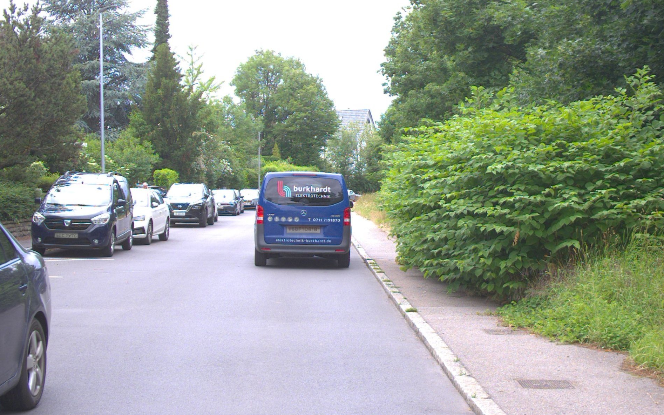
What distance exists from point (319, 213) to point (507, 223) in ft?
27.3

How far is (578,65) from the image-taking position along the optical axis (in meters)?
20.1

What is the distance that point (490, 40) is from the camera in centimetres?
2758

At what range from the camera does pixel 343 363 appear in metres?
10.7

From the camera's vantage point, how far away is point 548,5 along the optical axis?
24158 mm

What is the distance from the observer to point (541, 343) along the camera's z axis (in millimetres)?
11636

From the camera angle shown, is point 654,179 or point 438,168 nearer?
point 654,179

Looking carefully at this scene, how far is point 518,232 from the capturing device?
1353cm

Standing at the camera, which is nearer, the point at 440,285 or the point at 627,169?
the point at 627,169

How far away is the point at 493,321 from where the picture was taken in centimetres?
1347

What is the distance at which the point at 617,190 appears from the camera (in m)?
13.8

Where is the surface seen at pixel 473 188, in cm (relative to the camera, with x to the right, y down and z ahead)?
(178, -24, 1509)

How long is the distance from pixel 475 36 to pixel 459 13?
0.66 m

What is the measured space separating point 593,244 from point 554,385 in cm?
472

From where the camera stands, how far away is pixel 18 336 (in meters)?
7.44

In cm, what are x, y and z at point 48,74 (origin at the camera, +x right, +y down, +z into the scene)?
(-694, -323, 2942)

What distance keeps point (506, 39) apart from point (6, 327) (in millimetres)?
21619

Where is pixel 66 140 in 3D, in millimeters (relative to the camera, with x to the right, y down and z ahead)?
(-7780, -1958, 35138)

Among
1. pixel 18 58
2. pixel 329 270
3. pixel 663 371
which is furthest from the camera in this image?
pixel 18 58

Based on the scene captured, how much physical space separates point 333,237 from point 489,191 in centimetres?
762

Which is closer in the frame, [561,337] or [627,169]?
[561,337]

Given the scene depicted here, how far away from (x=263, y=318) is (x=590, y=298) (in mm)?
4012

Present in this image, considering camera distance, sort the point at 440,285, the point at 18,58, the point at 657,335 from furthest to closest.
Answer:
the point at 18,58 → the point at 440,285 → the point at 657,335
